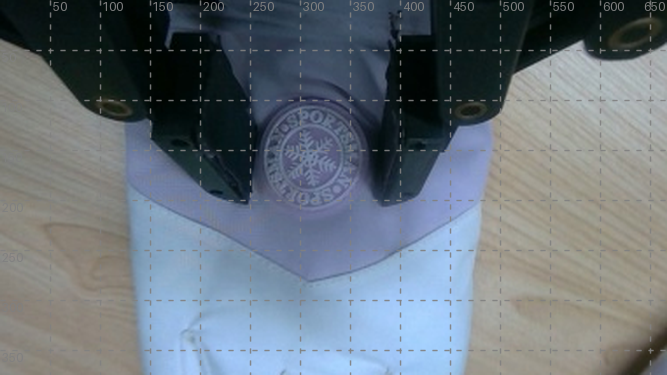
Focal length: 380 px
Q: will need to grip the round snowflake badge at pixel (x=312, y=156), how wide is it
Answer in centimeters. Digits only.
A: 2.4
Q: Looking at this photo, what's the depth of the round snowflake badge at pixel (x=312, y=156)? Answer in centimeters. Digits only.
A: 9.4
